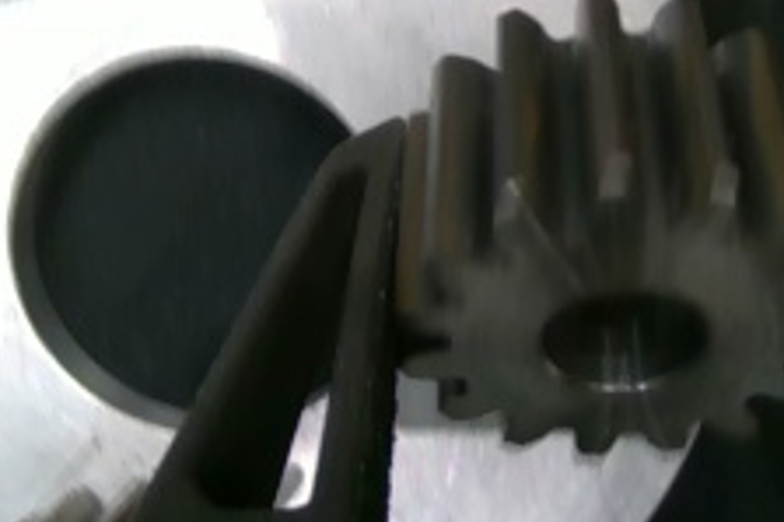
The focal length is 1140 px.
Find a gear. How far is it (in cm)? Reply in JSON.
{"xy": [628, 268], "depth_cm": 9.3}
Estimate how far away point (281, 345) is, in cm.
8.9
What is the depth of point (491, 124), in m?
0.102
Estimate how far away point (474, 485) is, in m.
0.152
